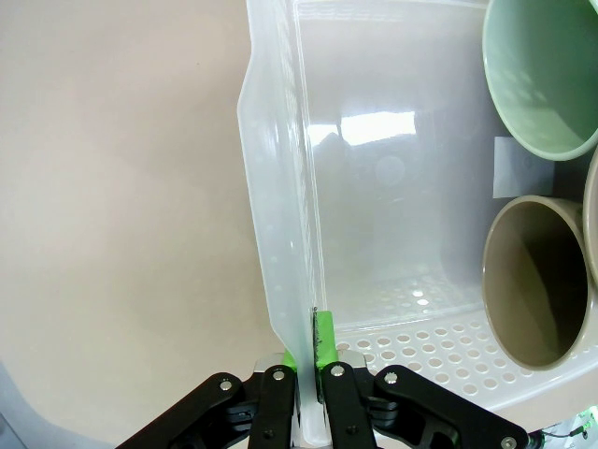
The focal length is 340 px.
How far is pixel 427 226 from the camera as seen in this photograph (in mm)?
187

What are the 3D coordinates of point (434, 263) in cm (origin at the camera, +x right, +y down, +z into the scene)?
(8.2, 2.1, 19.4)

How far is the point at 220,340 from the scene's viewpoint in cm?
23.9

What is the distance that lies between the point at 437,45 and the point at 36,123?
275 mm

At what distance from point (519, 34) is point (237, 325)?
253mm

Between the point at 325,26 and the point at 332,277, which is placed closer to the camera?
the point at 325,26

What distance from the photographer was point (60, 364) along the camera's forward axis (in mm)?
281

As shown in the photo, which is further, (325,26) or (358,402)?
(325,26)

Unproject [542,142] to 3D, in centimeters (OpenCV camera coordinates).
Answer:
(11.5, -4.1, 12.7)

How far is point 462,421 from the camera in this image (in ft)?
0.24

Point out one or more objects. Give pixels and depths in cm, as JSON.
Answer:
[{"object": "mint green cup", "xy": [545, 76], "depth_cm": 13.2}, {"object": "thin basket wall", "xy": [281, 186], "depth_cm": 9.4}, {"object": "tan cup", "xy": [536, 282], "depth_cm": 15.9}]

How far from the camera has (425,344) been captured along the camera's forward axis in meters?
0.18

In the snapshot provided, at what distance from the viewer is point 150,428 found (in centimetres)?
7.5

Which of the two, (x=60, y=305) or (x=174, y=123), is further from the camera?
(x=60, y=305)

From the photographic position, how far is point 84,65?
0.18 m

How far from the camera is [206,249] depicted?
21.4 cm

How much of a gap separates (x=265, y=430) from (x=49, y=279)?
26.7 centimetres

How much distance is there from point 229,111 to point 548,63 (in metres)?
0.18
